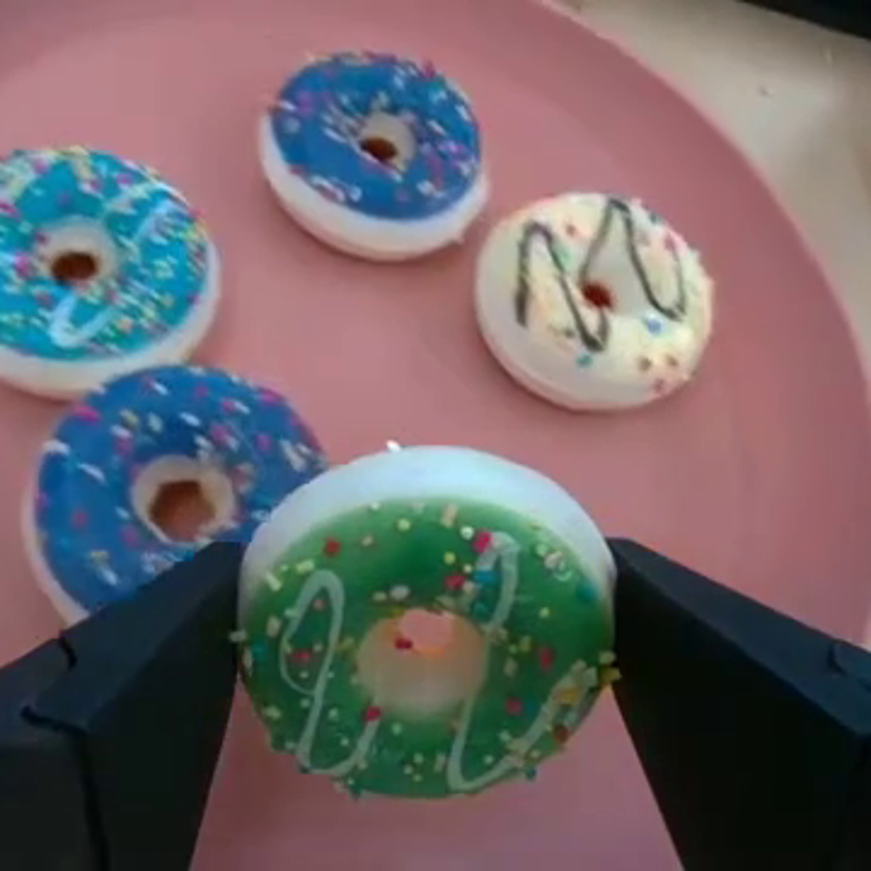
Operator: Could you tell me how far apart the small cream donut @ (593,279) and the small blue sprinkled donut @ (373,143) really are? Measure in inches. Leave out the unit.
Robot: 2.1
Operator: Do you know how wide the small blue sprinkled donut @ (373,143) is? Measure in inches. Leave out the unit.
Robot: 1.8
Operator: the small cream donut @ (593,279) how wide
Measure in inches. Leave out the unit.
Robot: 1.8
